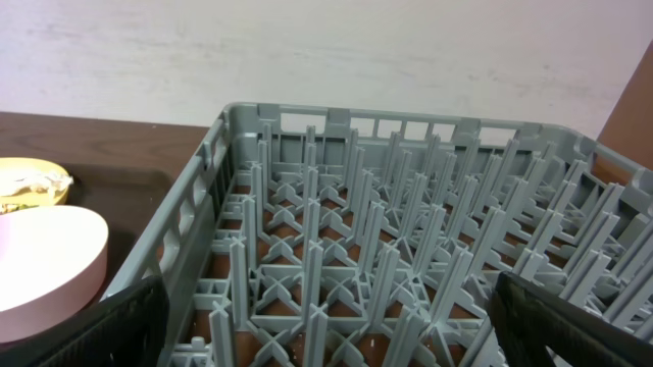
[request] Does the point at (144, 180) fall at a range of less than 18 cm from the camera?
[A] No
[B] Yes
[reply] [A] No
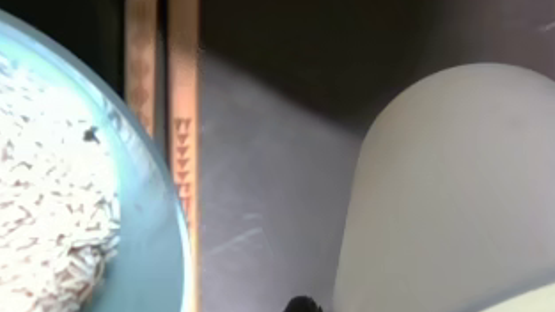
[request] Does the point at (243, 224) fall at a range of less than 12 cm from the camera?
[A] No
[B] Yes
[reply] [A] No
